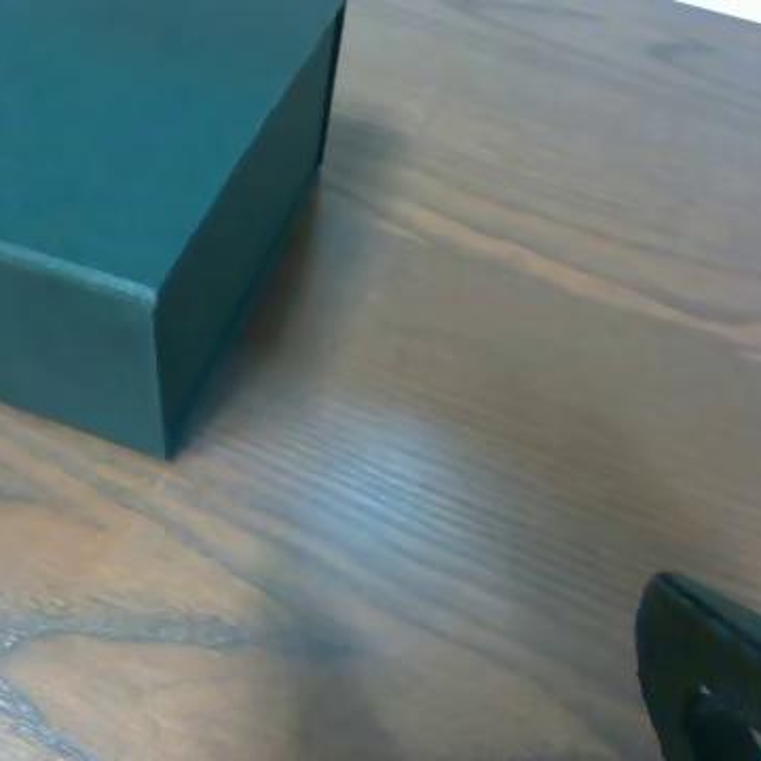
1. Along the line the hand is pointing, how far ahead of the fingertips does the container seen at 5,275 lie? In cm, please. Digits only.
10.3
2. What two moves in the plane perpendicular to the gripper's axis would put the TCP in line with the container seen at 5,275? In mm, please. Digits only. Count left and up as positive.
(+77, +21)
